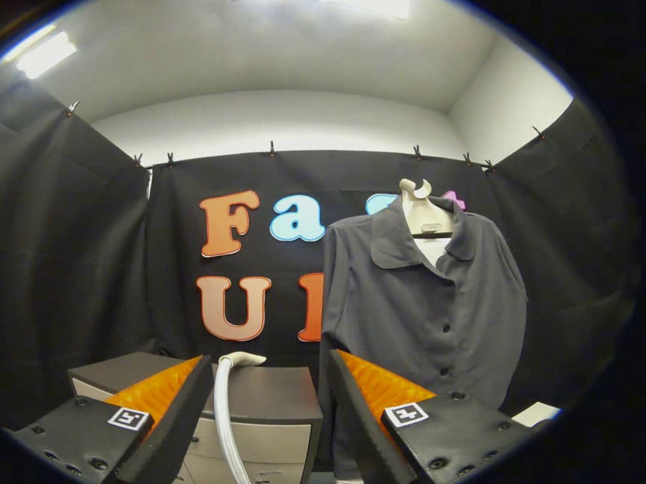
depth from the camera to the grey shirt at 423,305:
0.423 metres.
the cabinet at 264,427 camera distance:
0.301 metres.
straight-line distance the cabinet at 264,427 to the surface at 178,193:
1.287 metres.
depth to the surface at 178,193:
1.148 metres.
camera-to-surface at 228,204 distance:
1.160 metres.
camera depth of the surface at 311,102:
1.773 metres.
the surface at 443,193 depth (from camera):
1.286 metres.
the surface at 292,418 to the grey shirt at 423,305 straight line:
0.331 metres.
